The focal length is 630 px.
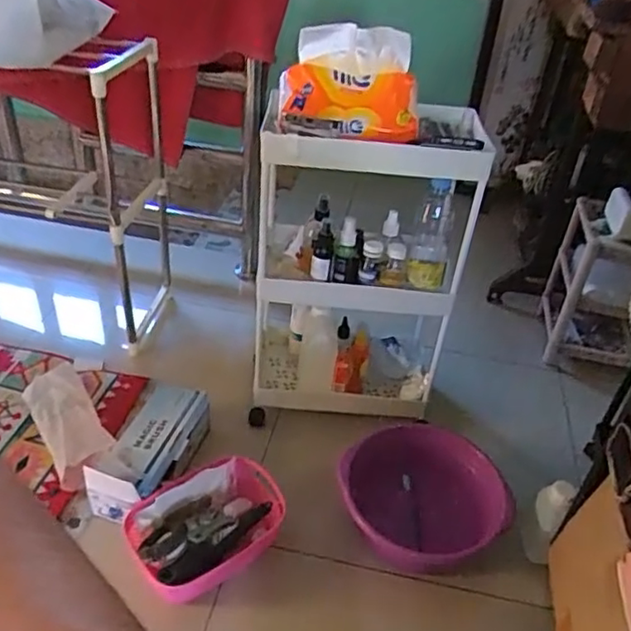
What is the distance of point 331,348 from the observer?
125.9 centimetres

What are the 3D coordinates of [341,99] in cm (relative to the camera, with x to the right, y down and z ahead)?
(4.3, -35.6, 103.1)

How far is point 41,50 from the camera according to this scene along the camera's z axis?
105.7cm

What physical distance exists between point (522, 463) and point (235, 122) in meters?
1.05

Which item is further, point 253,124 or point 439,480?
point 253,124

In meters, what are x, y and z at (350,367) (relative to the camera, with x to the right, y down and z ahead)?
(0.073, 0.107, 1.293)

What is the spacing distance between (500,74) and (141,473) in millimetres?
1889

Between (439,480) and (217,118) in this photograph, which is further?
(217,118)

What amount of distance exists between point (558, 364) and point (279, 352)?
27.76 inches

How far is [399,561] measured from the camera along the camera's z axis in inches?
40.04

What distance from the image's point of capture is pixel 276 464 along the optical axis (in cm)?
131.4

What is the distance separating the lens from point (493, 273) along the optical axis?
180.1 centimetres

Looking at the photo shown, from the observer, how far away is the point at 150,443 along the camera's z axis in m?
1.12

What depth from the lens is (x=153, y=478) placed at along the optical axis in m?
1.05

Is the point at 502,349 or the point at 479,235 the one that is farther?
the point at 479,235

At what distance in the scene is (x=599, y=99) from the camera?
50.16 inches

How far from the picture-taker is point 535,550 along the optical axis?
3.922 feet

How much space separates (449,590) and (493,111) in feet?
6.03

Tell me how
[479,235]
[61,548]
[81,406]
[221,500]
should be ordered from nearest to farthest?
[61,548], [221,500], [81,406], [479,235]

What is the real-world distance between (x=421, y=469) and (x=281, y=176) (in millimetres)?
1649

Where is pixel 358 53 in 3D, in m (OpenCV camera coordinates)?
(0.071, -0.429, 1.023)

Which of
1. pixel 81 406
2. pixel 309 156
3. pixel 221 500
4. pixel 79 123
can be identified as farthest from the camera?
pixel 79 123

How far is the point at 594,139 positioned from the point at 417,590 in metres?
1.05
